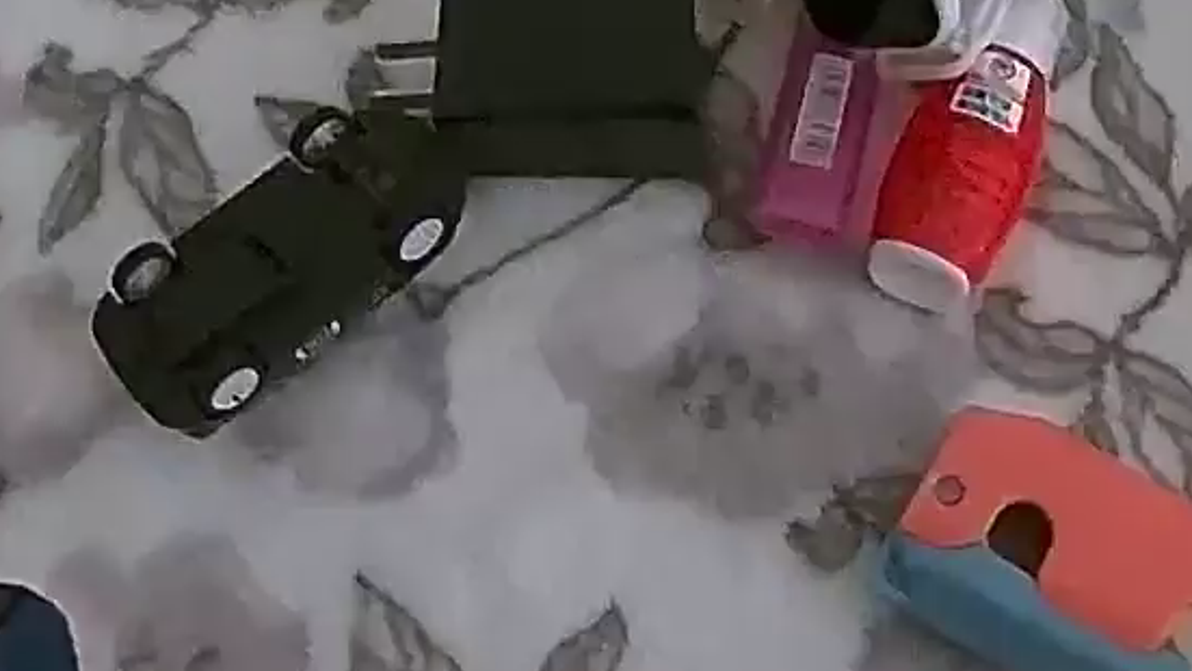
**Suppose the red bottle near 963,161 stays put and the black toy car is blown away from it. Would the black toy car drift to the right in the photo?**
No

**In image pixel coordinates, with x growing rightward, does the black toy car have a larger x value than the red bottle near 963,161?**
No

